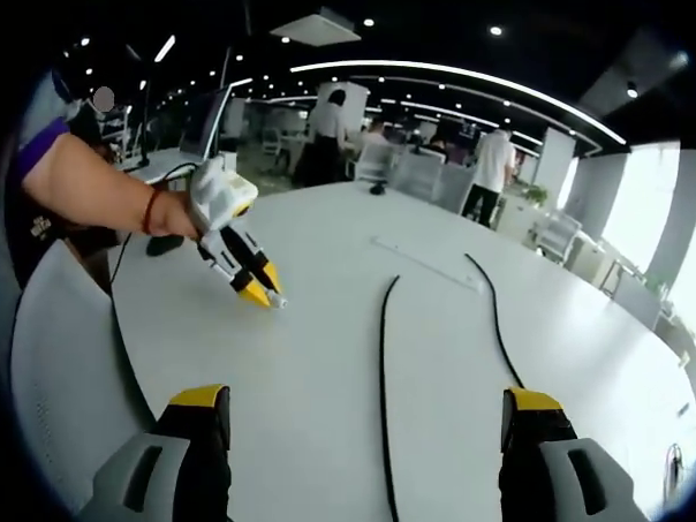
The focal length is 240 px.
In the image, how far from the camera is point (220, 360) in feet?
0.849

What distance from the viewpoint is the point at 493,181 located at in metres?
2.202

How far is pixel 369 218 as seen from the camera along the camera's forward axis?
0.766 m

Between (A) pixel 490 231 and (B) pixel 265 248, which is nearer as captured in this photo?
(B) pixel 265 248

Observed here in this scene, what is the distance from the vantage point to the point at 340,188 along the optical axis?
1.043 m

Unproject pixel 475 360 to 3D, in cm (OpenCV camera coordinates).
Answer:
(19.5, 15.1, 31.8)

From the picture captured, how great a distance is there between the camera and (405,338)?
0.346 metres

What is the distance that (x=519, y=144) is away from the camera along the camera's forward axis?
3862 mm

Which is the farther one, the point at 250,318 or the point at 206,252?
the point at 250,318

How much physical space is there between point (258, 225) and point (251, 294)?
0.351 m

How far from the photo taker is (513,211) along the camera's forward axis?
2622 millimetres

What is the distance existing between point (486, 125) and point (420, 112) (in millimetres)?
1493

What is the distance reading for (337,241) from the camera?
0.588m

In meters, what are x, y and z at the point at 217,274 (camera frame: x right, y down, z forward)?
(-0.241, 0.023, 0.405)

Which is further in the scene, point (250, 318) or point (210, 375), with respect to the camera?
point (250, 318)

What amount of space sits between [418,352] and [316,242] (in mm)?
345

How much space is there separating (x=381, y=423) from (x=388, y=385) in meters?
0.055
